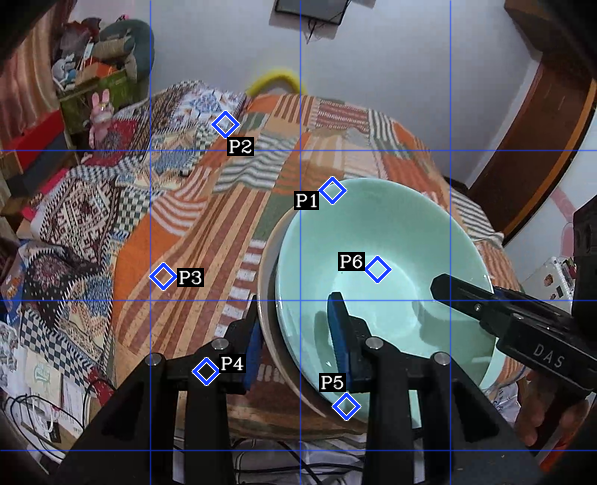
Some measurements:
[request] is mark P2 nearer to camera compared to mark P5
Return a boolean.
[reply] false
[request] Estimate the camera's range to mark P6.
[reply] The distance from the camera to mark P6 is 15.7 cm.
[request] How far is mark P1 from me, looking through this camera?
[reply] Along the camera's viewing axis, mark P1 is 13.0 cm out.
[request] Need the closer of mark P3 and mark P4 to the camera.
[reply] Between mark P3 and mark P4, the one that comes first in depth is mark P4.
